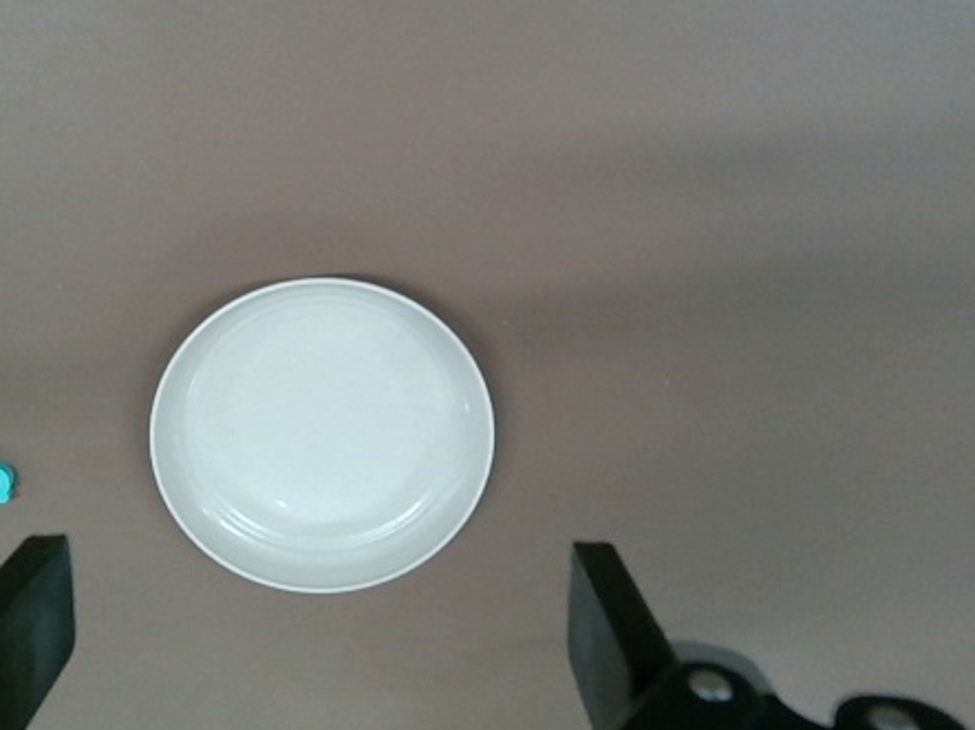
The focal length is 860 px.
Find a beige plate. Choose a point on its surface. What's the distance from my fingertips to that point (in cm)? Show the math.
Where the fingertips would meet: at (328, 561), depth ≈ 16.4 cm
Beige plate: at (323, 433), depth ≈ 51.4 cm
Forward = object depth - fingertip depth = 51.4 - 16.4 = 35.0 cm
Right of the fingertips ≈ -2.6 cm
Down from the fingertips ≈ 5.0 cm
Total distance = √(forward² + right² + down²) = √(35.0² + (-2.6)² + 5.0²) = 35.5 cm
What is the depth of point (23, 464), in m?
0.51
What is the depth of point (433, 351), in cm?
50.1
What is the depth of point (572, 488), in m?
0.53
